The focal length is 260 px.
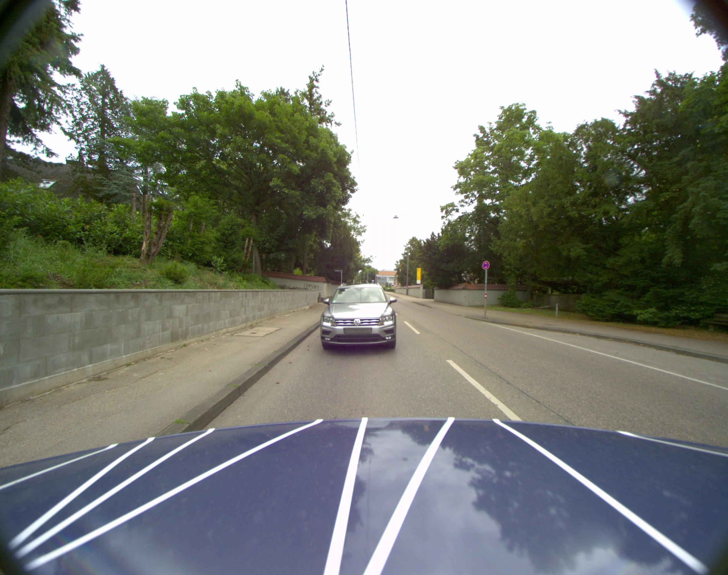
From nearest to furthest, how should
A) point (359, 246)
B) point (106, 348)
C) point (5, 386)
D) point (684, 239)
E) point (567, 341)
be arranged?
point (5, 386), point (106, 348), point (567, 341), point (684, 239), point (359, 246)

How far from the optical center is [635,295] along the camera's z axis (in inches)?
452

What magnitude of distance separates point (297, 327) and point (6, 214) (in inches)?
280

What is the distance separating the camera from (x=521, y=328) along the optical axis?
1088cm

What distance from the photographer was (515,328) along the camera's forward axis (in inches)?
436

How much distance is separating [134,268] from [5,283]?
3.58 meters

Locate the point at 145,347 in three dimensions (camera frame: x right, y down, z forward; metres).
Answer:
(-3.92, 1.01, 4.56)

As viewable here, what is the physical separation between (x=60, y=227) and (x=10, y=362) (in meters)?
5.63

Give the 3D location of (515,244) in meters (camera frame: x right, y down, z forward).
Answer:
(8.37, -2.58, 14.24)

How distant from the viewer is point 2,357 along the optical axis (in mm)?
2743

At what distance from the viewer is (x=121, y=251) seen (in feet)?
26.2

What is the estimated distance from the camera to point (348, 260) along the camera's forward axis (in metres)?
25.0

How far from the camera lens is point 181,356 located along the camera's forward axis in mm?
5309

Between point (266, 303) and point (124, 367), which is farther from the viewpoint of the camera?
point (266, 303)

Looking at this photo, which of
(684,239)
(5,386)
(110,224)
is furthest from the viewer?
(684,239)

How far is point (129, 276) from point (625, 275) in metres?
18.3

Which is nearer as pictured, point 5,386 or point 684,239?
point 5,386

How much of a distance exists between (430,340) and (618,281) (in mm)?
10798

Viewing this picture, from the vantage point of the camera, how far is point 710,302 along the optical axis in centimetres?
971

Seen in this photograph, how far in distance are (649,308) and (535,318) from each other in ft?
14.0

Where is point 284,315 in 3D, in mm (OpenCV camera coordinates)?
(-3927, 1217, 12483)

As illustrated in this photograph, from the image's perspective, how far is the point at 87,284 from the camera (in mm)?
4651
